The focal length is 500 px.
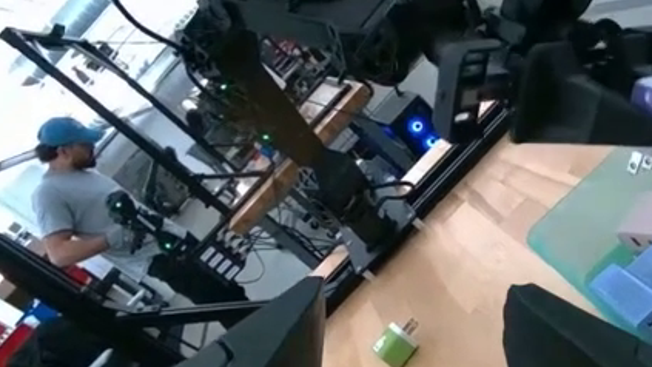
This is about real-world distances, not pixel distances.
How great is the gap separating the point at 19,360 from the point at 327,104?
2.066 meters

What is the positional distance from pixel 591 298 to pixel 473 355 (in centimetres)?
14.8

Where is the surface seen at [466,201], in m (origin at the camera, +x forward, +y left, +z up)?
(0.668, -0.192, -0.024)

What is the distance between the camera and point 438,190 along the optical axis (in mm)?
733

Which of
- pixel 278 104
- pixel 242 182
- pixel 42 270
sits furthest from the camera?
pixel 242 182

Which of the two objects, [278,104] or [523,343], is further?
[278,104]

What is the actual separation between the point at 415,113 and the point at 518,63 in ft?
7.548

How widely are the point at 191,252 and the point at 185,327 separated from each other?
132.3 centimetres

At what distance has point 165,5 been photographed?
481.1cm

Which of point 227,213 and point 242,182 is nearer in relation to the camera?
point 227,213

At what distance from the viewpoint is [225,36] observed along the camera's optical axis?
550 millimetres

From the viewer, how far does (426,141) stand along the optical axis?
2.570 metres

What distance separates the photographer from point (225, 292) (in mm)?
2161

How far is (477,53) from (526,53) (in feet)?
0.116

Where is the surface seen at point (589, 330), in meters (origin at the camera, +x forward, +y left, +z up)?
(0.074, -0.041, -0.023)

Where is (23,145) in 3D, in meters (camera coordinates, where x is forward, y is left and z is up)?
(4.668, 2.648, 0.324)

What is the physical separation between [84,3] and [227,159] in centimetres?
272.2

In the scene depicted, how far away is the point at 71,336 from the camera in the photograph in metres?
2.743

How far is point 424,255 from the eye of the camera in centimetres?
65.9

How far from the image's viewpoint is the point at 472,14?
34.6 cm

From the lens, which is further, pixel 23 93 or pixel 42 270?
pixel 23 93

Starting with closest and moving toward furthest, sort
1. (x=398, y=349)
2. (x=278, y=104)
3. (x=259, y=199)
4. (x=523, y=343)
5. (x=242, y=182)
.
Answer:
(x=523, y=343)
(x=398, y=349)
(x=278, y=104)
(x=259, y=199)
(x=242, y=182)

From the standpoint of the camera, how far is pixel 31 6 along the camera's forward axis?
166.77 inches
